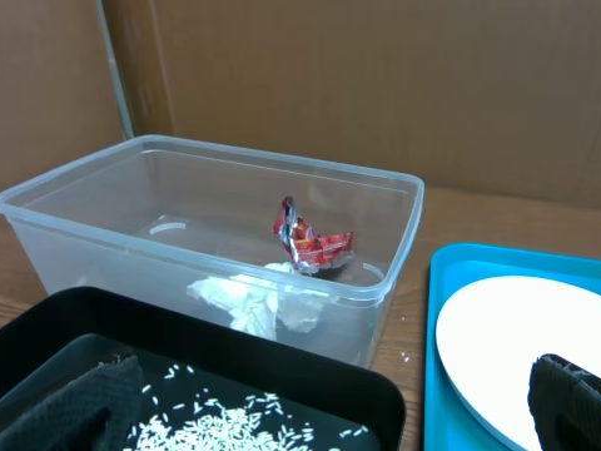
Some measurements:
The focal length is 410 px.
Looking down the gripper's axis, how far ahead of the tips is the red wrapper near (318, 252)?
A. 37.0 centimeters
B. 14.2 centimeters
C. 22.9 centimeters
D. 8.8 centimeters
C
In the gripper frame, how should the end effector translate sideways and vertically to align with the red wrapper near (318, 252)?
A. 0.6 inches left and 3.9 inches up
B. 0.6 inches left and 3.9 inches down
B
